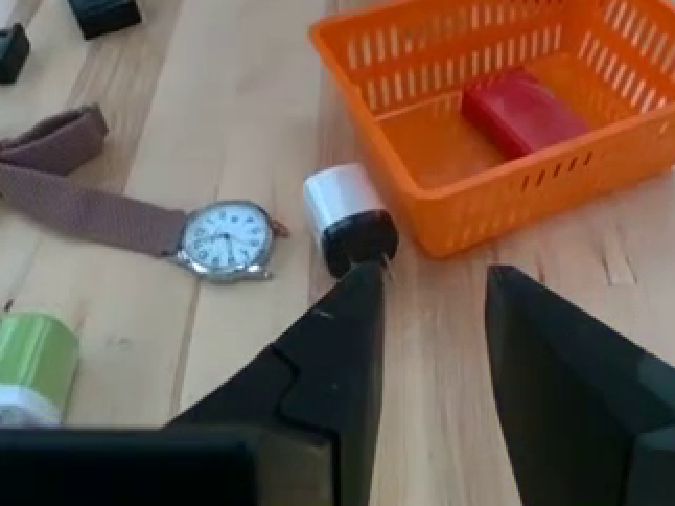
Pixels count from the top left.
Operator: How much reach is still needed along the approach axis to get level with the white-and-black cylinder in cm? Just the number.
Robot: 14.2
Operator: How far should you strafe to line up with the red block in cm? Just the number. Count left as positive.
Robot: -6.0
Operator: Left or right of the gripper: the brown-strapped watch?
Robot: left
